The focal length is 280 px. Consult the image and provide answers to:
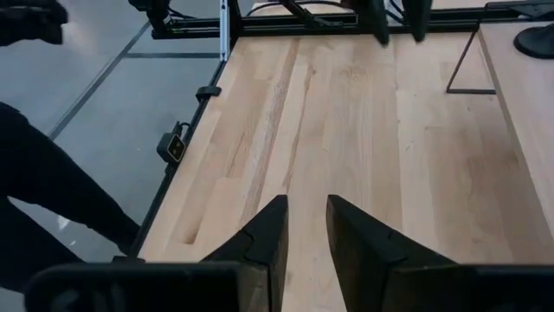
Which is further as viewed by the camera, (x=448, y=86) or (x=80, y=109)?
(x=80, y=109)

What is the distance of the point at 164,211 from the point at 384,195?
1.278 feet

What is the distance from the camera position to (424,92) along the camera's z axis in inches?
23.15

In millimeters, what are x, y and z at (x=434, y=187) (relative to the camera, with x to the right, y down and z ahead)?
(258, 48, 462)

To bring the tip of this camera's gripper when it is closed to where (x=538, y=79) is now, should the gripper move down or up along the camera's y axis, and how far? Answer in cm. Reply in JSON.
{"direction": "up", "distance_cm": 12.5}

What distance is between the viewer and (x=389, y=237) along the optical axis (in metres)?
0.07

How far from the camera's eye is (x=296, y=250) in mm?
436

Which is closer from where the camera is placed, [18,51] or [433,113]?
[433,113]

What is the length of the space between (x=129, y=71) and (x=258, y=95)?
7.066ft

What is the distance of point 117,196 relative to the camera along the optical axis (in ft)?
5.26

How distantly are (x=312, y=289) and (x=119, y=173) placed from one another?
1.66m

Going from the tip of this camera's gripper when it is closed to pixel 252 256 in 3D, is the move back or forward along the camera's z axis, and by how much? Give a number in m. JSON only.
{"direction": "back", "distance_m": 0.048}

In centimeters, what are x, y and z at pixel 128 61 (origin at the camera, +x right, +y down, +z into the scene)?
(-132.1, -85.6, 244.3)

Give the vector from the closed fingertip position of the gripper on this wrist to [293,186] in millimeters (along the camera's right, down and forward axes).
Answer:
(15, 32, 393)

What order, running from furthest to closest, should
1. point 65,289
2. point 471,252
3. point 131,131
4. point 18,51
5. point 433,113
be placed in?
point 18,51, point 131,131, point 433,113, point 471,252, point 65,289

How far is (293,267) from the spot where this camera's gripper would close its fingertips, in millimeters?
344

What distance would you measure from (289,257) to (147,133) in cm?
172.1

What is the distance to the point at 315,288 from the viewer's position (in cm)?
40.0

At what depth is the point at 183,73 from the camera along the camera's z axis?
221.4cm

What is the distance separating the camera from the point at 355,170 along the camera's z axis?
1.654 ft

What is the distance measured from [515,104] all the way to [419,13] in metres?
0.18

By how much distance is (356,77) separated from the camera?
0.65 metres

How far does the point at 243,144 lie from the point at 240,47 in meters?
0.35

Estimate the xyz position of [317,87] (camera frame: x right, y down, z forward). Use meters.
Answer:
(0.089, -0.165, 0.646)

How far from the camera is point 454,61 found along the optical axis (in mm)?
630

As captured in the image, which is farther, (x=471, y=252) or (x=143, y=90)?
(x=143, y=90)

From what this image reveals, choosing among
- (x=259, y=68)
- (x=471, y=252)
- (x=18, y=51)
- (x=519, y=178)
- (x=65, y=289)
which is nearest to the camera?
(x=65, y=289)
